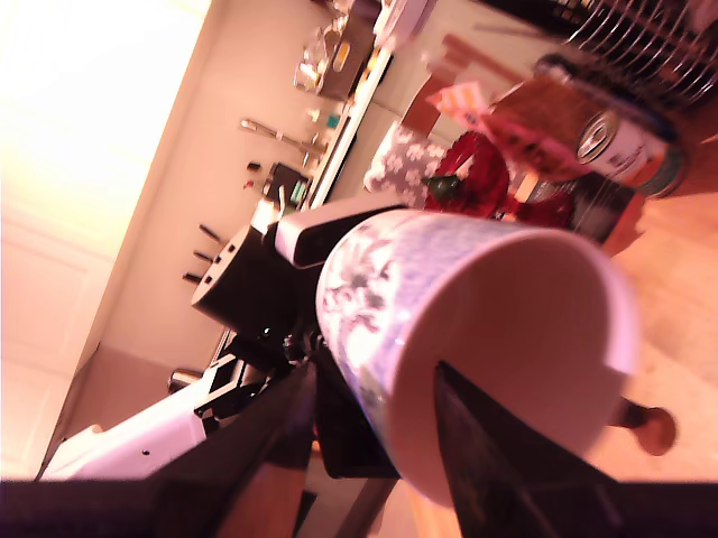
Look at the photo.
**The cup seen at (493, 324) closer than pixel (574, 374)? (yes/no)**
No.

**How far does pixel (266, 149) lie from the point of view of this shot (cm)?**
226.8

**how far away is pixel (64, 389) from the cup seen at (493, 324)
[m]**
2.534

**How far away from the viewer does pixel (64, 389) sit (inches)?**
88.9

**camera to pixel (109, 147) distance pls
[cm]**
202.0

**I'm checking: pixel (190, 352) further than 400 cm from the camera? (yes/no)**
No.

